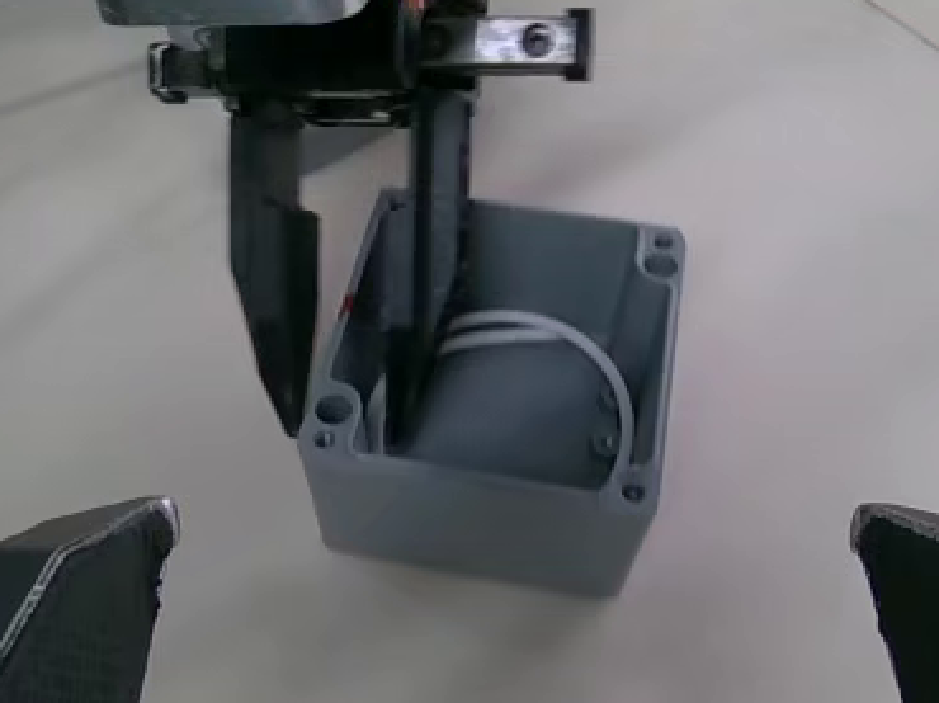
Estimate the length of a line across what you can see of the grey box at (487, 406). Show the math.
Real size ≈ 8.1 cm
Endpoints: (465, 571), (514, 209)
Size in pixels = sqrt((514 - 465)^2 + (571 - 209)^2) = 365 px
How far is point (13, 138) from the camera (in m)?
0.296
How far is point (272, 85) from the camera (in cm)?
18.7
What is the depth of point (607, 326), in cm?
23.5
